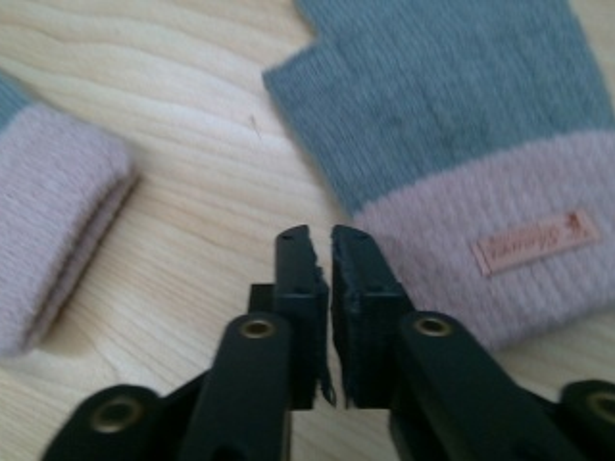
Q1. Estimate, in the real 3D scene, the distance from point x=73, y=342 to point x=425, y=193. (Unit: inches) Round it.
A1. 5 inches.

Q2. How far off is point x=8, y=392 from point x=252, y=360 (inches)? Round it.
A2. 5 inches.

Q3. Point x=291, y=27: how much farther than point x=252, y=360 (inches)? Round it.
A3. 4 inches.

